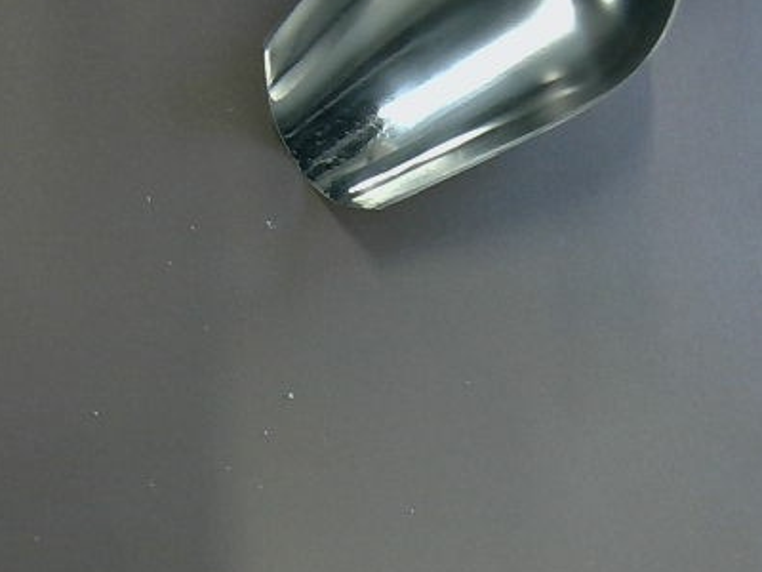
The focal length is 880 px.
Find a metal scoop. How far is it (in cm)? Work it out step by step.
Position in the image: (418, 63)
Edges: (267, 81), (621, 81)
Span in pixels = 621 − 267 = 354 px
Actual span ≈ 12.0 cm
Depth = focal length × actual span / span in pixels = 880 × 12.0 / 354 = 29.8 cm
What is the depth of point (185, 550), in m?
0.321
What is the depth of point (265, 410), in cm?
32.1
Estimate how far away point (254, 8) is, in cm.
31.8
